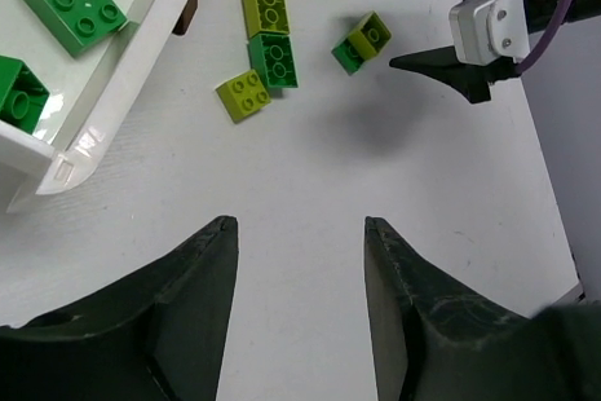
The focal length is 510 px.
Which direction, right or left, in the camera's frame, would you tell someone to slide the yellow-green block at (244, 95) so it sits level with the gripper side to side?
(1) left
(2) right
2

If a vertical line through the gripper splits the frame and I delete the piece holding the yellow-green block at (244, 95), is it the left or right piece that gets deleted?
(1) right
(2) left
2

